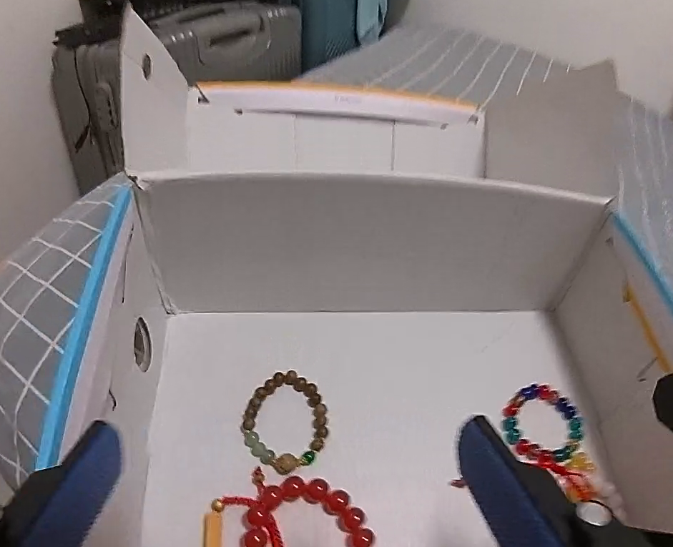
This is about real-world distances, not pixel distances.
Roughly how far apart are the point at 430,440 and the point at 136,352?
0.191 m

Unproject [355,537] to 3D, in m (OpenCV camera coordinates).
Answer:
(0.014, 0.144, 0.211)

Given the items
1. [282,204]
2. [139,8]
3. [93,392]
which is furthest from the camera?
[139,8]

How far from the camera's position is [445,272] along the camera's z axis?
0.311 metres

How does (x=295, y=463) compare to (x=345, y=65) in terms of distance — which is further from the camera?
(x=345, y=65)

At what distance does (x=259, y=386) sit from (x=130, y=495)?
0.111 metres

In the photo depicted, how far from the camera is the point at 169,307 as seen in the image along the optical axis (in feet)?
0.993

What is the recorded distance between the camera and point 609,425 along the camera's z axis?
0.268 metres

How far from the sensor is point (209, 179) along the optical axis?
0.777 ft

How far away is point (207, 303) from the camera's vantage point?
12.07 inches

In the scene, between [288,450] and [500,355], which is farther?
[500,355]

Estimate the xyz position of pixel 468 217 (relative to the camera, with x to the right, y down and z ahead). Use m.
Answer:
(0.087, -0.038, 0.278)

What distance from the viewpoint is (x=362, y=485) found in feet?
0.779

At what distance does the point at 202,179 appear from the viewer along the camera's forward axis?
0.775 feet

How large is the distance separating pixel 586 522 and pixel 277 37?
86.6 cm

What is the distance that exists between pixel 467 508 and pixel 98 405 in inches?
8.43

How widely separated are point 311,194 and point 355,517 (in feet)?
0.608

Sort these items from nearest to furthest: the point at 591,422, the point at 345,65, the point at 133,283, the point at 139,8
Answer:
the point at 133,283, the point at 591,422, the point at 139,8, the point at 345,65

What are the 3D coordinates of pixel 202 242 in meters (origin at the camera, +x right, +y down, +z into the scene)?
(-0.084, -0.020, 0.266)

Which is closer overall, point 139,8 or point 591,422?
point 591,422

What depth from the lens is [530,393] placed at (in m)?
0.294

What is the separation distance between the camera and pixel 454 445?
26.3 cm

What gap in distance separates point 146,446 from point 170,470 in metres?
0.021
